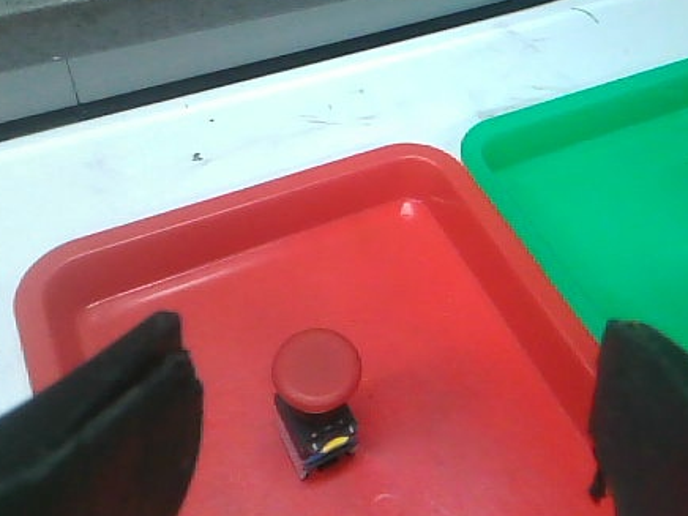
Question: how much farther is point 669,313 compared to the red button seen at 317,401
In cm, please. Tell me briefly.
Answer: Around 11.9 cm deeper.

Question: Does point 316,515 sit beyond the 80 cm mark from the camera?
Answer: No

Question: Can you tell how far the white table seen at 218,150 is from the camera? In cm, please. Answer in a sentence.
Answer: I'd say 52.0 cm.

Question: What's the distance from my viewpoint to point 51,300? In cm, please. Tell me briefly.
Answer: Somewhere near 41.5 cm.

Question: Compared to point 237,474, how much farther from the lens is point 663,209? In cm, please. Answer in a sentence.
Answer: I'd say 11.0 cm.

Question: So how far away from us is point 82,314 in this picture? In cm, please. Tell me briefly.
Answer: Close to 43.4 cm.

